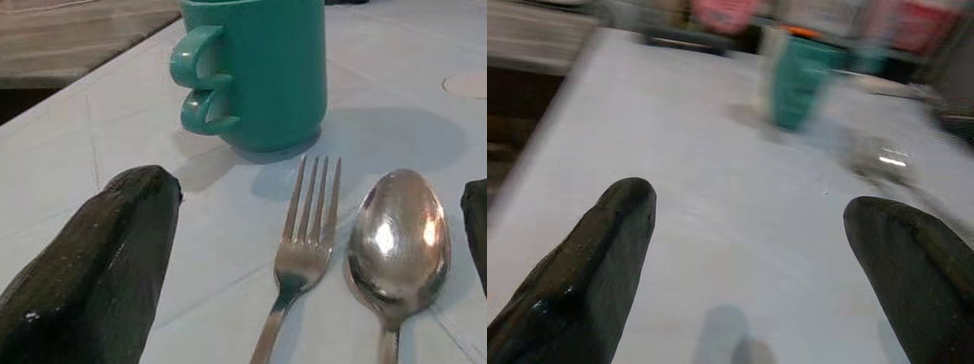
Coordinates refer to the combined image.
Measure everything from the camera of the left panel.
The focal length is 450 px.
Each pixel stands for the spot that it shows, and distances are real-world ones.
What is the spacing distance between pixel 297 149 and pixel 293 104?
0.04 metres

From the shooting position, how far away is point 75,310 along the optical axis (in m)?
0.06

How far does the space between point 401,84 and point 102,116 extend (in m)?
0.24

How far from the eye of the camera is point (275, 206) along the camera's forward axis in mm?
232

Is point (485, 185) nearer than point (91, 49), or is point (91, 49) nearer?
point (485, 185)

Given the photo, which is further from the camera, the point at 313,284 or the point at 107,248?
the point at 313,284

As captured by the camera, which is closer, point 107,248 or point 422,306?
point 107,248

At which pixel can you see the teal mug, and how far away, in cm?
(252, 57), 22.5 cm

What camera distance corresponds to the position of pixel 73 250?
69 mm

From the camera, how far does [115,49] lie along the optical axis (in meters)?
0.54

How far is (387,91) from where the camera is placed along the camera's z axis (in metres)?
0.33

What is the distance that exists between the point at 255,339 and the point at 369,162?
127 mm

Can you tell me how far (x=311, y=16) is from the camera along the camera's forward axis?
22.9 centimetres

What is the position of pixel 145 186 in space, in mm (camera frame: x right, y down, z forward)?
(-18, 1, 87)

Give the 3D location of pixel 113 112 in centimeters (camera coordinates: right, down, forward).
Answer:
(-10.5, -5.7, 37.6)

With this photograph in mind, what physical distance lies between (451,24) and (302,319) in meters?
0.39

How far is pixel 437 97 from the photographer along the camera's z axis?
1.007 ft

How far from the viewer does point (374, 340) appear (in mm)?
158
